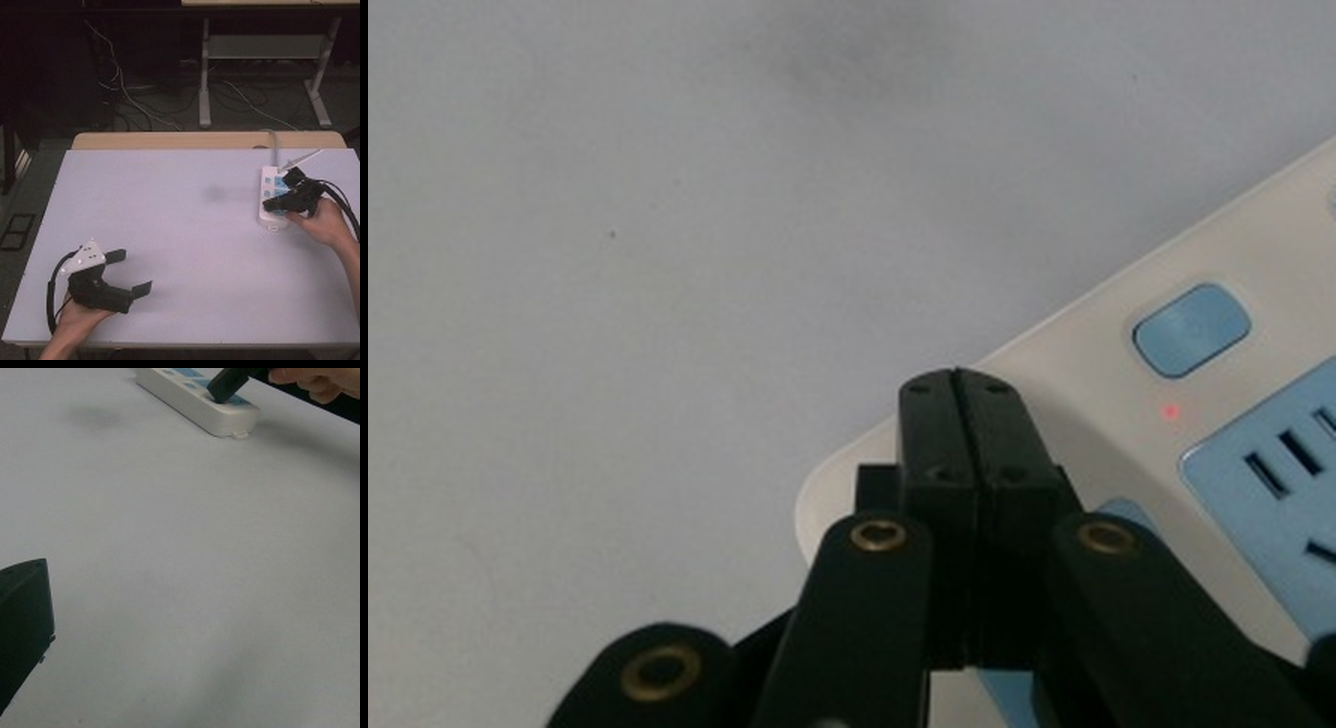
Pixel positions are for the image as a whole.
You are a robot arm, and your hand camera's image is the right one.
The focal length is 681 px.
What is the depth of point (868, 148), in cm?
16.9
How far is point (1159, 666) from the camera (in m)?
0.053
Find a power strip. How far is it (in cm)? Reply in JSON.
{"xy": [1315, 389], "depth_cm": 10.4}
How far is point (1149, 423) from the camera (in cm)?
10.7
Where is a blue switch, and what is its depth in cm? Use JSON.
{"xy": [1193, 326], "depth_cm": 11.1}
